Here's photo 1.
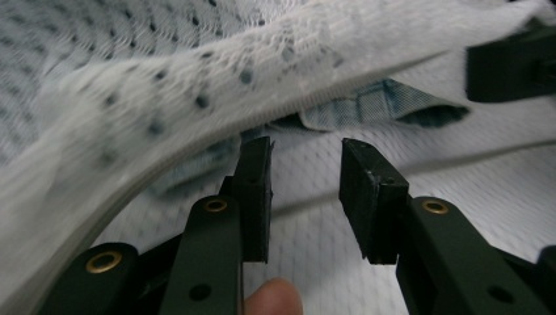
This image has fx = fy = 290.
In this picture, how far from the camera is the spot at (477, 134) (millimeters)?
173
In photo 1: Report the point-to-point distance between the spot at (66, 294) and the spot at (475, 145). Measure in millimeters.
199
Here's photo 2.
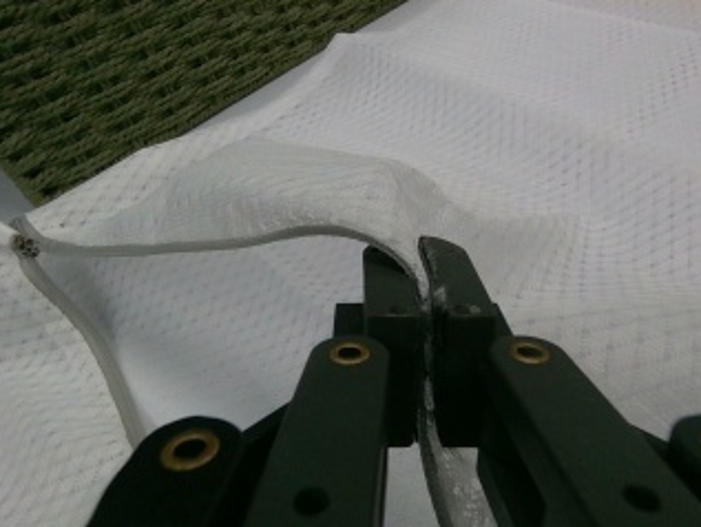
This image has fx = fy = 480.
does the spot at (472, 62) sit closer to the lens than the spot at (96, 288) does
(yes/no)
No
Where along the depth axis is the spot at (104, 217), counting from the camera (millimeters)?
239
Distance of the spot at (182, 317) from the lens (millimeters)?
206
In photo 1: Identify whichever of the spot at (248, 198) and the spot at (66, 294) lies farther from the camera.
spot at (248, 198)
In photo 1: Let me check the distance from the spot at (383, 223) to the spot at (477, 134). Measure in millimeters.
140
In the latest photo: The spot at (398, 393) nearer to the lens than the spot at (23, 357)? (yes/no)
Yes
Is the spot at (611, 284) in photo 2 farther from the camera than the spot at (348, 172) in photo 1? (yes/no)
Yes
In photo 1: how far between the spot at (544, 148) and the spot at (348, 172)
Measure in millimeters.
160
